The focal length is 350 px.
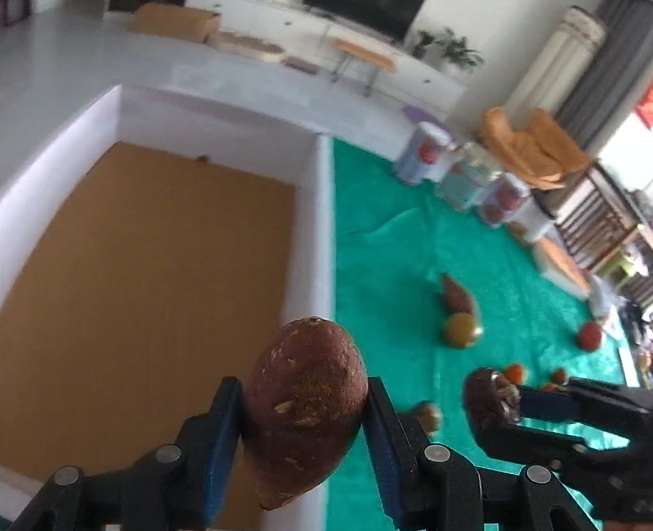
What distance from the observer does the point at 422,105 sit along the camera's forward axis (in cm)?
261.3

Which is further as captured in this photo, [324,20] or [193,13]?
[324,20]

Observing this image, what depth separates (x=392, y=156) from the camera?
190.9cm

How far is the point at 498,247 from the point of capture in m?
0.668

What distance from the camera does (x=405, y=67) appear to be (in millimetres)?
2390

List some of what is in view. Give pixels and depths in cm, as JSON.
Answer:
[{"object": "white box", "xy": [324, 239], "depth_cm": 31.3}, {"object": "green table", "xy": [395, 273], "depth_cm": 47.7}, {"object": "brown sweet potato", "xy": [304, 409], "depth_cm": 9.3}, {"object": "dark round fruit", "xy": [483, 395], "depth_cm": 16.1}]

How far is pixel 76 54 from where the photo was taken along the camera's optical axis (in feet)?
5.145

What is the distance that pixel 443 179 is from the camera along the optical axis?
645mm

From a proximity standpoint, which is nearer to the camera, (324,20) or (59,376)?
(59,376)

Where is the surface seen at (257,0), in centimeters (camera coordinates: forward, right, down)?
(204.0, -46.1, -200.7)

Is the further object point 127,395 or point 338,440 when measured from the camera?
point 127,395

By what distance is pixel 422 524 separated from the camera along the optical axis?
0.060 metres

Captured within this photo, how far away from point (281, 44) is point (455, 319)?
8.628 feet

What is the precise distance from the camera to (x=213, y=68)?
6.160 feet

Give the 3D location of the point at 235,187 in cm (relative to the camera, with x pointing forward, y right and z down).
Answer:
(45.0, -11.9, -10.5)

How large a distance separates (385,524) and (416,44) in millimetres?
2986

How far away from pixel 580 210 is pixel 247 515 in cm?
278.2

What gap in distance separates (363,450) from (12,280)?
0.388 m
